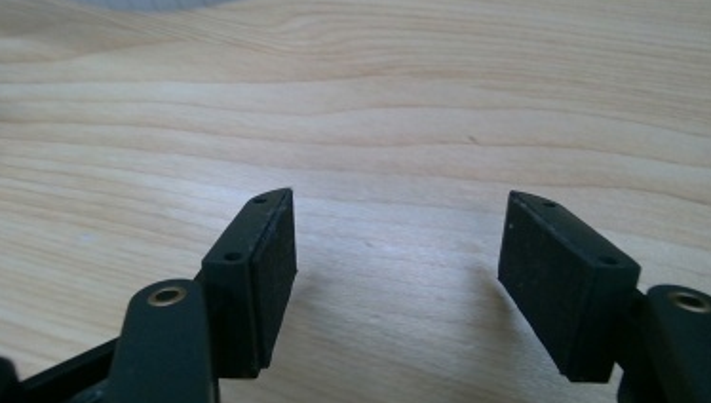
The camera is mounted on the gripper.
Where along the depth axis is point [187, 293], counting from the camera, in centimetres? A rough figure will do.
6 cm
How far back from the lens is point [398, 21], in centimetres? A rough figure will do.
17 cm
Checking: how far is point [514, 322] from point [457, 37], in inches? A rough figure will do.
4 in
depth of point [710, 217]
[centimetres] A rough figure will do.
12 cm
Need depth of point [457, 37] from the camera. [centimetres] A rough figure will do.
16 cm
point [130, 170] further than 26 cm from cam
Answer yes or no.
no
